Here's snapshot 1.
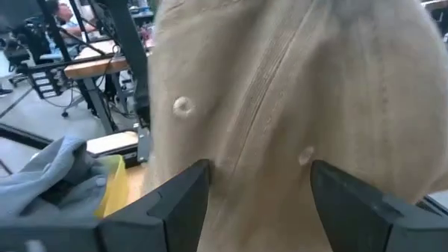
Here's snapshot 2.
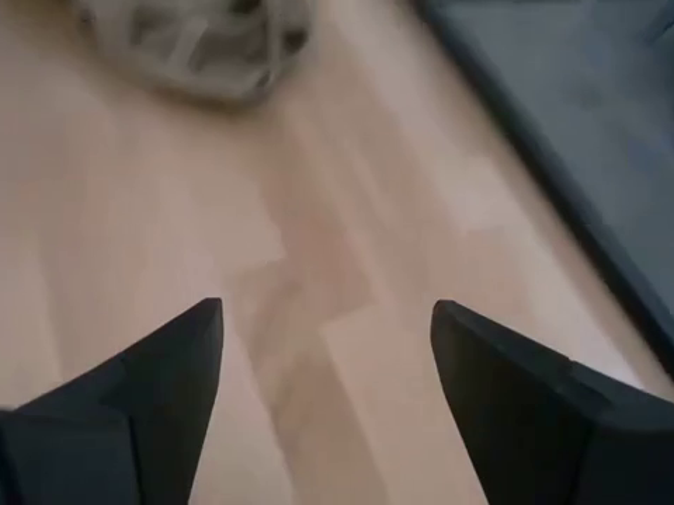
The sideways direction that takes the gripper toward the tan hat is left.
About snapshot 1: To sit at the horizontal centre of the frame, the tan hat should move left.
